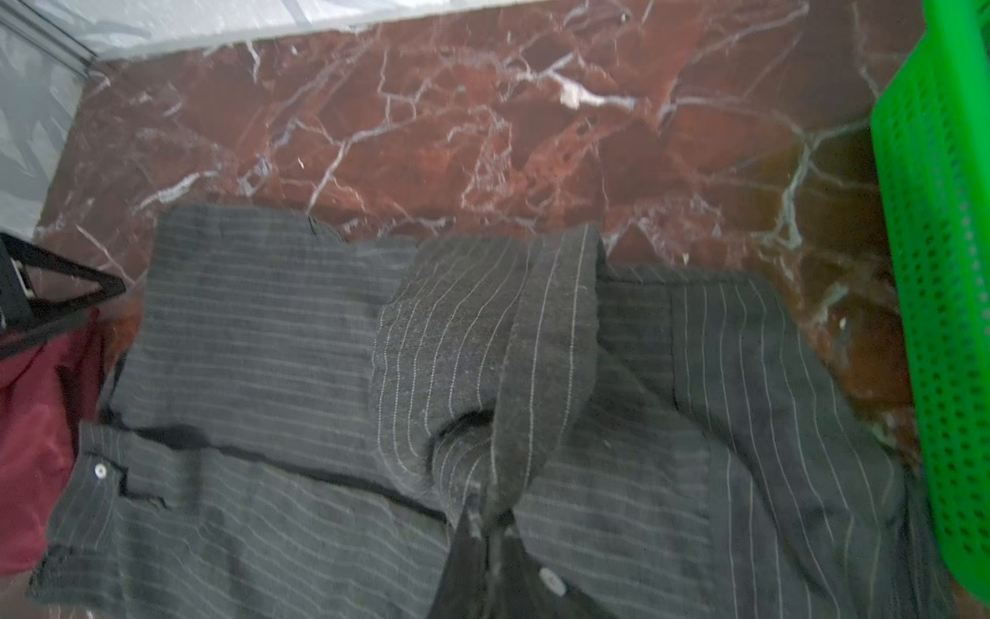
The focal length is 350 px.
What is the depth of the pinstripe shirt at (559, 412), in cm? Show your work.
Real span ~ 62.0 cm
Opposite edges: (102, 412), (850, 412)
Span in pixels = 850 - 102 = 748 px
Distance = focal length * real span / span in pixels = 350 * 62.0 / 748 = 29.0 cm
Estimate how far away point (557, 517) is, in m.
0.24
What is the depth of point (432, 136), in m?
0.34
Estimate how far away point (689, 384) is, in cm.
24.1
